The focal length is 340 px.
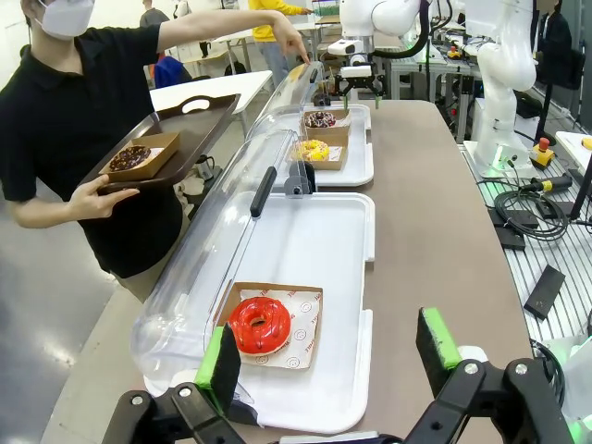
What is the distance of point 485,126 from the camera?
920 mm

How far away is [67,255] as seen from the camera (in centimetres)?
203.4

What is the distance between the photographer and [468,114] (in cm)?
253.6

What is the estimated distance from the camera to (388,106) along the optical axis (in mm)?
1047

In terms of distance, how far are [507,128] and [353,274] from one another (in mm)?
748

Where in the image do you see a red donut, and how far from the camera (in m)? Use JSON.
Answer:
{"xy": [259, 324], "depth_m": 0.457}

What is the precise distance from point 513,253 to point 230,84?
4.758 ft

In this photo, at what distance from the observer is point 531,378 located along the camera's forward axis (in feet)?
0.240

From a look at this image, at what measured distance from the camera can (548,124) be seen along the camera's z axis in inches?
108.56

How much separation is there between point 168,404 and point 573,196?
3.859ft

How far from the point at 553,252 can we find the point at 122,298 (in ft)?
6.418

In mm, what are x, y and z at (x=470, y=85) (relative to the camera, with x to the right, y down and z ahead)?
(1366, -1103, 2215)

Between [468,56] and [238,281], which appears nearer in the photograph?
[238,281]

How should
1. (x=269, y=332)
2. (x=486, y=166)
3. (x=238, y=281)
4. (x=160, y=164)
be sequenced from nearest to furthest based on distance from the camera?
(x=269, y=332) < (x=238, y=281) < (x=160, y=164) < (x=486, y=166)

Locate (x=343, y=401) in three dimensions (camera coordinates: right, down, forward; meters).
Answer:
(0.060, 0.219, 0.379)

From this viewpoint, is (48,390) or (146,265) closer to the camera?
(146,265)

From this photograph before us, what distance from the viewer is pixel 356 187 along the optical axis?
0.719 metres

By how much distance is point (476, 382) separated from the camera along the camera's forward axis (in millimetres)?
78
